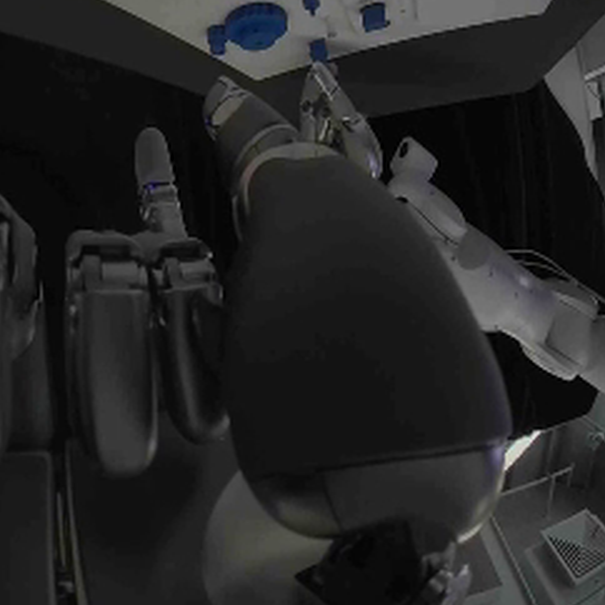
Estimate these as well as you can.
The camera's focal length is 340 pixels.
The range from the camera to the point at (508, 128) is 1.23 metres.
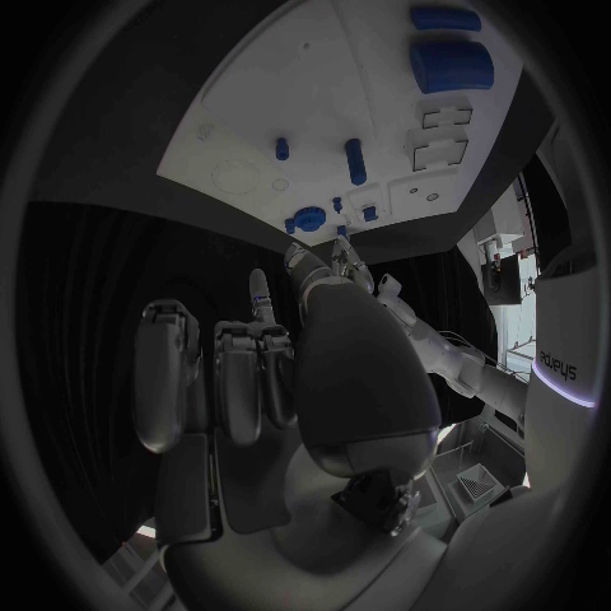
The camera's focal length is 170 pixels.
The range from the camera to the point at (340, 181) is 0.22 metres.
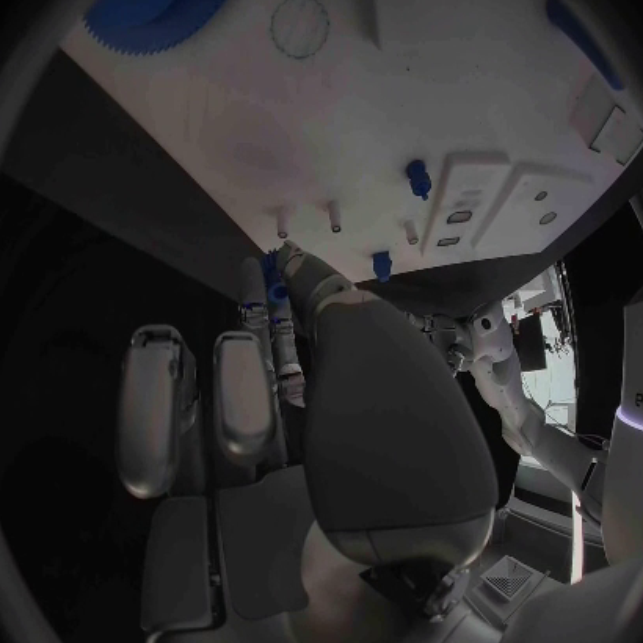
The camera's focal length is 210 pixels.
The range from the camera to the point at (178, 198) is 0.12 metres.
